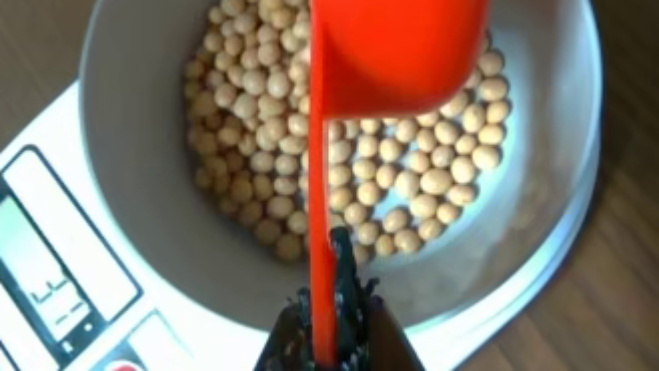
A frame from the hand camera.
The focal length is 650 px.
Tell me the distance from the camera to the bowl at [133, 29]. -> 16.5 cm.
Less than 27 cm between the lens and the spot at pixel [605, 237]? (Y/N) -> Y.
Distance from the spot at pixel [489, 97] to the bowl at [133, 29]? -> 9.7 cm.
Is it the case that the spot at pixel [461, 195] lies farther from the camera than the spot at pixel [105, 229]? (Y/N) -> N.
i need the depth for the spot at pixel [539, 195] -> 14.9 cm.
Looking at this photo, what's the depth of the spot at pixel [523, 335]? -> 21.6 cm.
